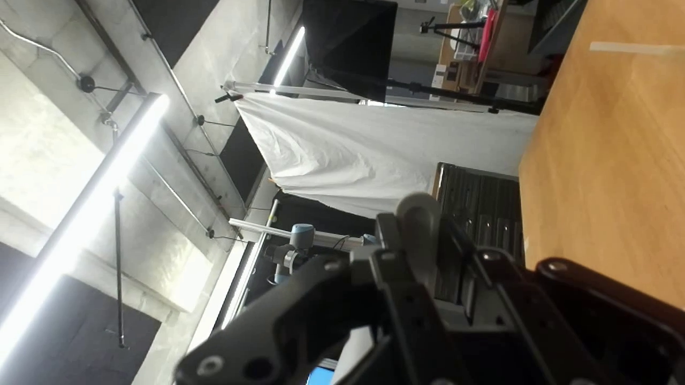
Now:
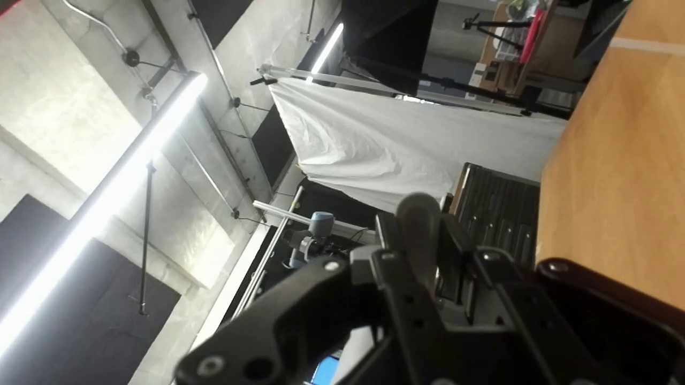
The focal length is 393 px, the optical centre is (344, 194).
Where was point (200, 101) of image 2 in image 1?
[163, 122]
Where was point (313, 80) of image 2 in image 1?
[277, 92]
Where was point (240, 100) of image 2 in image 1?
[204, 117]
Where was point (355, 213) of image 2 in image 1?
[335, 221]
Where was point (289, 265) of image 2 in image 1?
[274, 281]
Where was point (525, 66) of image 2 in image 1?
[484, 64]
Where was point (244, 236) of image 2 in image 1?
[221, 255]
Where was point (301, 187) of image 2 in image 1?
[276, 200]
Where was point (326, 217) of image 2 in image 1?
[306, 229]
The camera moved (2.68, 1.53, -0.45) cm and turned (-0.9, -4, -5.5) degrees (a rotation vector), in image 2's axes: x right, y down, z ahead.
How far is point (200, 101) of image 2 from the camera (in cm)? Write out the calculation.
Match in image 1: (163, 122)
Lens distortion: small
With the camera's turn undone = (163, 122) rotated by (0.9, 4, 5.5) degrees = (202, 102)
Shift in x = 202 - 200 = 2 px, too small to triangulate
Estimated depth ≈ 359.9 cm
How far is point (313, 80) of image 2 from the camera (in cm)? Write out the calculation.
Match in image 1: (277, 92)
Lens distortion: small
With the camera's turn undone = (277, 92) rotated by (0.9, 4, 5.5) degrees = (315, 82)
Shift in x = 315 - 313 = 2 px, too small to triangulate
Estimated depth ≈ 232.1 cm
